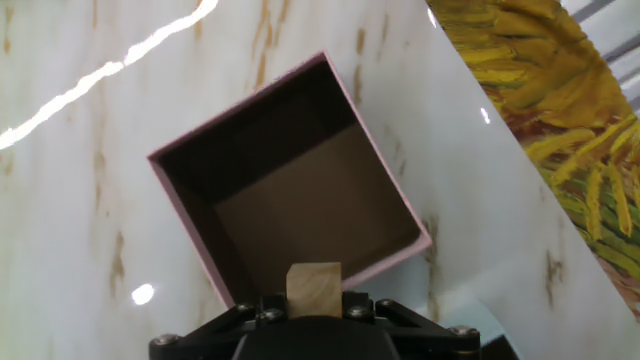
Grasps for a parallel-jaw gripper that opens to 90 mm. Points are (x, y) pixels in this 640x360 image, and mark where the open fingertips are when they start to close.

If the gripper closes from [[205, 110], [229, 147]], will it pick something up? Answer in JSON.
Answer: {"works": true}

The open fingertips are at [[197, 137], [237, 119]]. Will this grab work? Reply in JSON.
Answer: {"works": false, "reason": "too_narrow"}

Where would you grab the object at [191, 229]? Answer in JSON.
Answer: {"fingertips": [[359, 158], [389, 141]]}

